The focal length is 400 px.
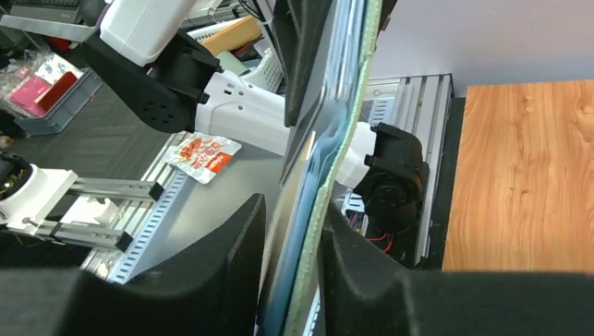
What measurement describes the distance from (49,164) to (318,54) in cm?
323.9

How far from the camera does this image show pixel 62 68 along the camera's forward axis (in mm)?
3253

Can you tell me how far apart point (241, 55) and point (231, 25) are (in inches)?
2.75

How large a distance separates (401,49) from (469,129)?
7.60 inches

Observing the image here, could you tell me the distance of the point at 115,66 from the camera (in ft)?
1.197

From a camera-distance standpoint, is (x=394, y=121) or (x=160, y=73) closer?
(x=160, y=73)

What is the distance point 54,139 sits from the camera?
10.199 ft

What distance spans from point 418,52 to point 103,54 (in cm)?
51.5

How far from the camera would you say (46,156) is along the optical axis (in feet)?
9.770

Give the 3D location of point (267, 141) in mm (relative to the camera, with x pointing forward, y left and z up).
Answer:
(436, 32, 29)

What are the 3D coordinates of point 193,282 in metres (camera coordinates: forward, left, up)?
(0.069, 0.018, -0.019)

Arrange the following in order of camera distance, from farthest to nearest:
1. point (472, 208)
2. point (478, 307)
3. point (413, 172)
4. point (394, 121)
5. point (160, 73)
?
1. point (394, 121)
2. point (472, 208)
3. point (413, 172)
4. point (160, 73)
5. point (478, 307)

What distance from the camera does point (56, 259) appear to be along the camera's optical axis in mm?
861

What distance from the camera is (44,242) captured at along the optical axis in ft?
2.922

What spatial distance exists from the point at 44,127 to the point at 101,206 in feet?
9.532

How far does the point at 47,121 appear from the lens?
10.198ft

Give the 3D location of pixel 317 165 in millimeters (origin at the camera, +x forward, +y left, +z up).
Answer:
(112, -6, 1)

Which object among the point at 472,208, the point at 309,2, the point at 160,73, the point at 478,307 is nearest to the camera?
the point at 478,307

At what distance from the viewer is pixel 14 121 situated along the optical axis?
10.948 feet

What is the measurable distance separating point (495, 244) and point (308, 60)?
411mm

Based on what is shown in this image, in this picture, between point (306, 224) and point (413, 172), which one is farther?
point (413, 172)

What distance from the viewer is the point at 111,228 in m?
0.766

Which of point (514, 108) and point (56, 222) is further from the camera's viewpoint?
point (56, 222)
